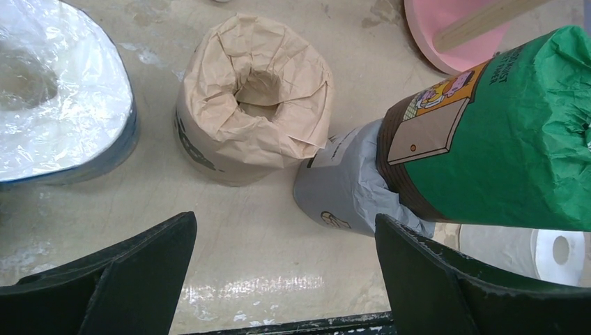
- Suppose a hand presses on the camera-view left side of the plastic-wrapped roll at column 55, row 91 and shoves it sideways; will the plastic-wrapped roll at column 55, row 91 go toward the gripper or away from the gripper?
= toward the gripper
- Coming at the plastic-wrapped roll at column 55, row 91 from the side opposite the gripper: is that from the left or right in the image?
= left
